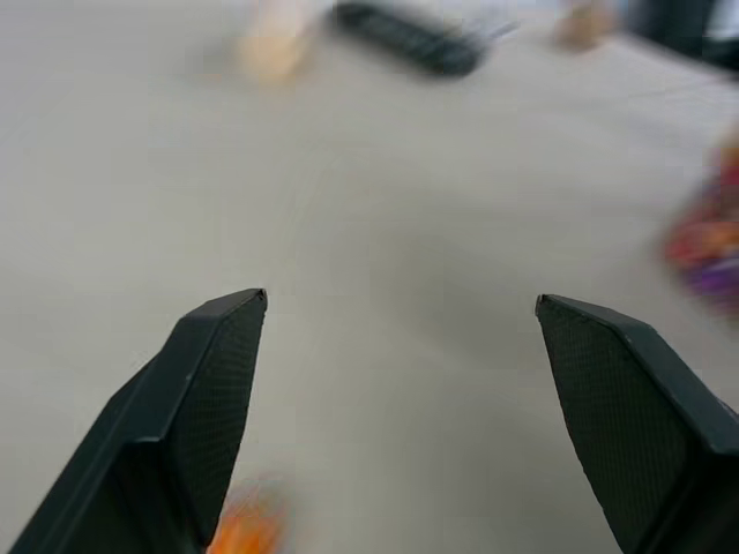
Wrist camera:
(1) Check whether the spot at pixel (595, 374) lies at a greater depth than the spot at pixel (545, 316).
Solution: no
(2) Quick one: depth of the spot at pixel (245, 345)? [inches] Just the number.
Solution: 3.4
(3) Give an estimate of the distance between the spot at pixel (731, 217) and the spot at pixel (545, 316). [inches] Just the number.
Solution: 8.7
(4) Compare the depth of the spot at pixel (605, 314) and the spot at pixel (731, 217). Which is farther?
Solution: spot at pixel (731, 217)
